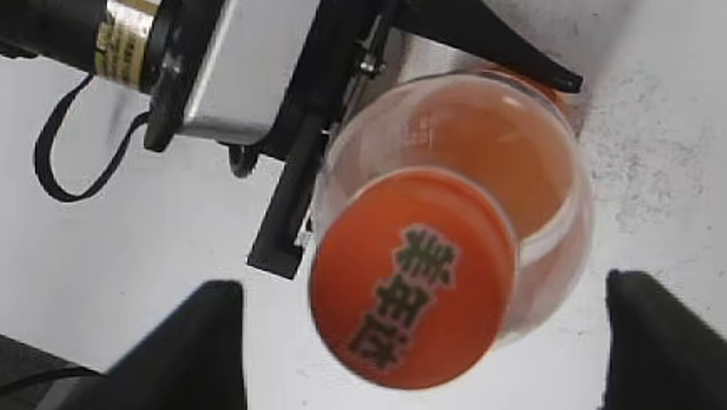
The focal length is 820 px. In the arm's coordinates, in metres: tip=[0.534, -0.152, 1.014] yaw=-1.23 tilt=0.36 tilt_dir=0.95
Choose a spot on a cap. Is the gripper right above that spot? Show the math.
Cap: at (410, 276)
Spot straight below the gripper: (425, 341)
Error right in the image ≈ -0.001 m
Error up in the image ≈ 0.011 m
Image right, in the arm's axes = (cos(yaw), sin(yaw)) = (cos(-1.23), sin(-1.23)) = (0.334, -0.942)
Image up, in the arm's axes = (-sin(yaw), cos(yaw)) = (0.942, 0.334)
Move = error right × image right + error up × image up = -0.001 × (0.334, -0.942) + 0.011 × (0.942, 0.334) = (0.010, 0.005) m
New position = tip + move = (0.534, -0.152) + (0.010, 0.005) = (0.544, -0.147) m
Distance to move = √(0.010² + 0.005²) = 0.011 m
Lined up (within 0.02 m)? 0.011 < 0.02, so yes
